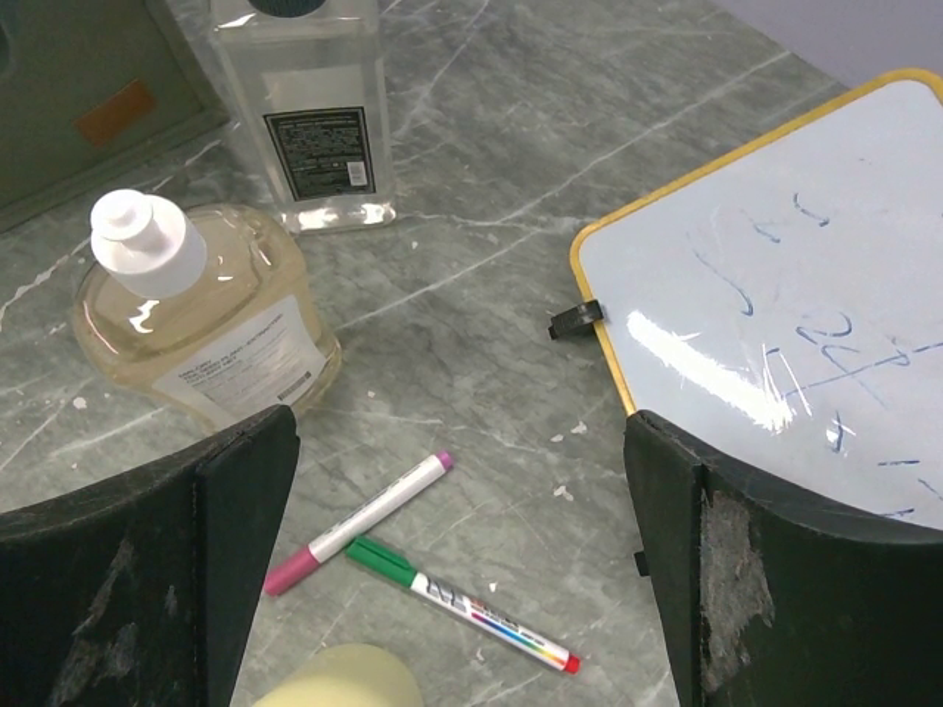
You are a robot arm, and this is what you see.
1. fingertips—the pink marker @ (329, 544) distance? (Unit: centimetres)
approx 20.8 centimetres
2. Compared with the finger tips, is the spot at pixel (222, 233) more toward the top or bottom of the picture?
Top.
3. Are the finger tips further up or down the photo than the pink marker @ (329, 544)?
Up.
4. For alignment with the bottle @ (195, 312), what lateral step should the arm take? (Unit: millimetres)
101 millimetres to the left.
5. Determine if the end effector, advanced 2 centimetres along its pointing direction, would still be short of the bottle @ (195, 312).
Yes
